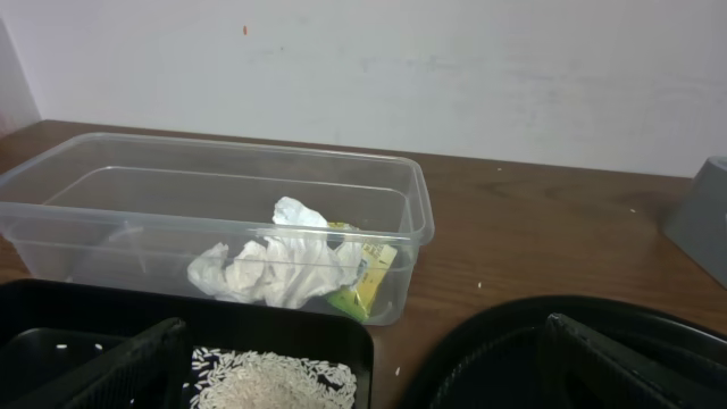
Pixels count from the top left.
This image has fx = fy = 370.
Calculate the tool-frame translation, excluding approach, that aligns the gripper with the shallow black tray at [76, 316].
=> 21.2 cm to the left / 11.9 cm down.
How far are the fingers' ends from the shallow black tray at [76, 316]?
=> 27.8 cm.
